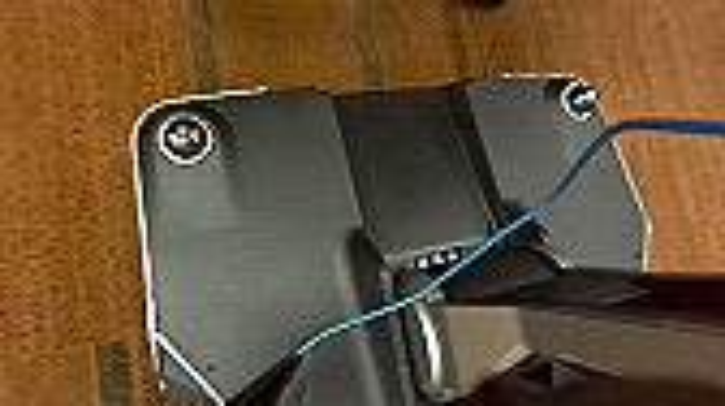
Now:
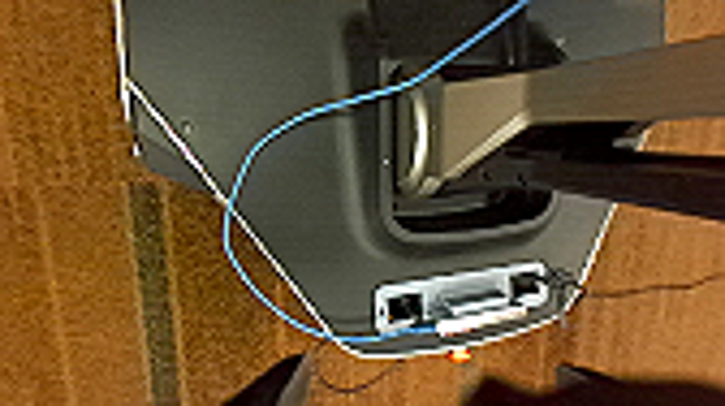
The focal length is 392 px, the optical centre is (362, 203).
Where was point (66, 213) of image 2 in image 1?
[29, 389]
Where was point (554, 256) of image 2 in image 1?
hidden
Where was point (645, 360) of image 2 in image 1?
out of view
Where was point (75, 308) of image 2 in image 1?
out of view
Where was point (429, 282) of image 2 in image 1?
out of view
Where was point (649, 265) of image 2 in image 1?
hidden
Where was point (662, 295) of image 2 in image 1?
hidden
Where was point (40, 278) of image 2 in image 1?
out of view
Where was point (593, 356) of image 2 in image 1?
out of view
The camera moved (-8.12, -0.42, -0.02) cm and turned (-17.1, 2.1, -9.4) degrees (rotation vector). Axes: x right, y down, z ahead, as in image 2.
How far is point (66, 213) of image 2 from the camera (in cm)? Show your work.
Match in image 1: (29, 389)
Lens distortion: small
With the camera's turn undone = (29, 389) rotated by (17.1, -2.1, 9.4) degrees = (13, 210)
Shift in x = 13 - 66 = -53 px
Pixels from centre = 13 - 362 = -349 px
Depth = (focal length * move right - pixels from centre * move ahead) / shift = (392 * (-8.12) - (-349) * (-0.02)) / (-53) = (-3183.04 - 6.98) / (-53) = -3190.02 / (-53) = 60.2 cm
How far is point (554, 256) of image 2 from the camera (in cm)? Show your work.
Match in image 1: hidden, so can't triangulate
Estimated depth ≈ 49.2 cm
